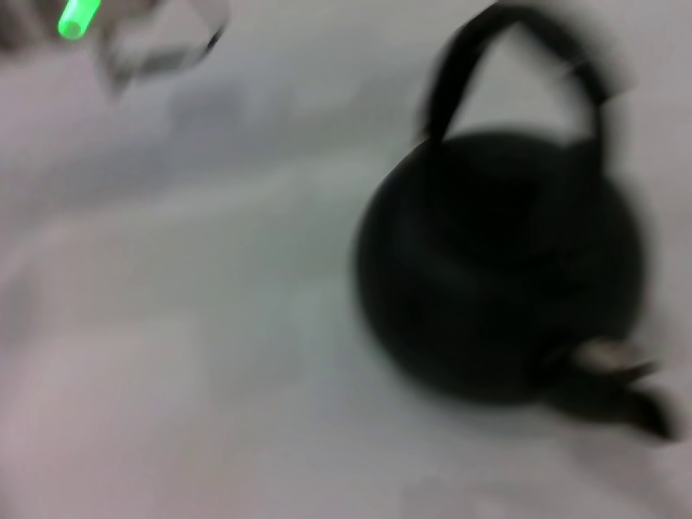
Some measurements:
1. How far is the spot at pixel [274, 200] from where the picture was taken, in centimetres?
39.8
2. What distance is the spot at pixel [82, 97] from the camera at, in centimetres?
49.2
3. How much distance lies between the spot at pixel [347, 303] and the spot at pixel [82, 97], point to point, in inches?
11.3
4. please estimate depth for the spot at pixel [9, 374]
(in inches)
13.1
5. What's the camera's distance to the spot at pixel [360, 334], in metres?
0.328
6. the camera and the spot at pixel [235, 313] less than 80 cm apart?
yes
